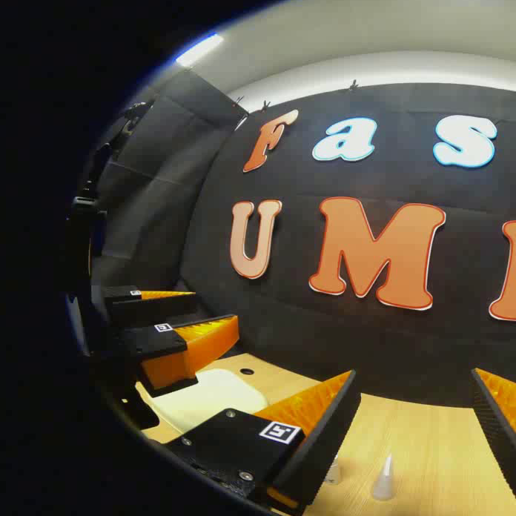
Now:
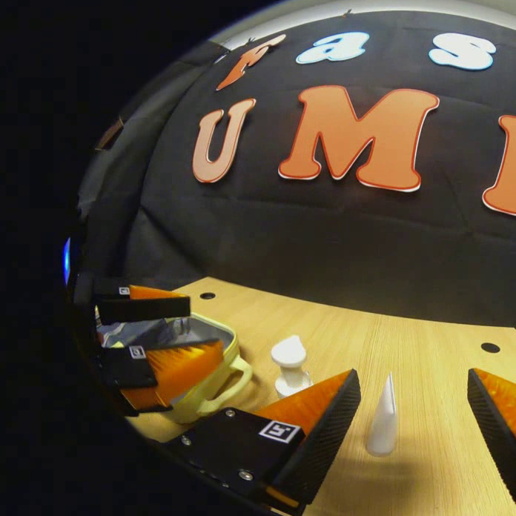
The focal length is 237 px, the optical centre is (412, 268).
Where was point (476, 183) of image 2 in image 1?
[482, 296]
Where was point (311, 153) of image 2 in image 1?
[336, 271]
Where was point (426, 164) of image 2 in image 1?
[437, 282]
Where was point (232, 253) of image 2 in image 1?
[271, 341]
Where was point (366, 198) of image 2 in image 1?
[386, 312]
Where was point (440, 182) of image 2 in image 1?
[450, 296]
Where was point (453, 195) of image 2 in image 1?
[462, 308]
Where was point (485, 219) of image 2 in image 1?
[492, 327]
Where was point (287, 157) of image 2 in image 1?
[316, 272]
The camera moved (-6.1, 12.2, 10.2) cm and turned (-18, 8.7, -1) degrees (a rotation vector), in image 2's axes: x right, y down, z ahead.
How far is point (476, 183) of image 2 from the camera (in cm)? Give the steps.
Match in image 1: (482, 296)
Lens distortion: too large to triangulate
Estimated depth: about 52.6 cm
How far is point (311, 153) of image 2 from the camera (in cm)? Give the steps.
Match in image 1: (336, 271)
Lens distortion: too large to triangulate
Estimated depth: about 49.1 cm
